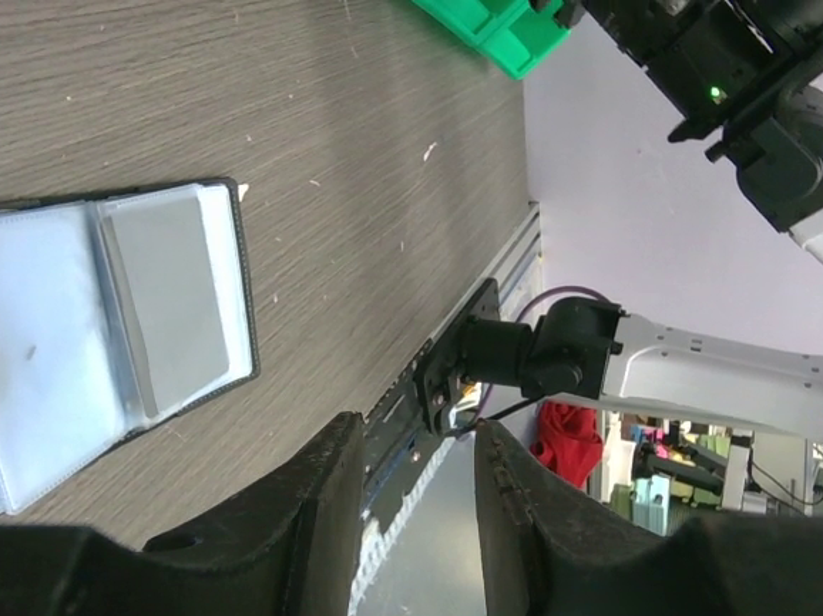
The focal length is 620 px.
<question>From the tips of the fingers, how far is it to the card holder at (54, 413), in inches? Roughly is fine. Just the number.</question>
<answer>6</answer>
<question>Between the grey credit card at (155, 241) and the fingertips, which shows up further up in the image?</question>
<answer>the grey credit card at (155, 241)</answer>
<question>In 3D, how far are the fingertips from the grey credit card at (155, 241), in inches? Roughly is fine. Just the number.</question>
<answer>6</answer>
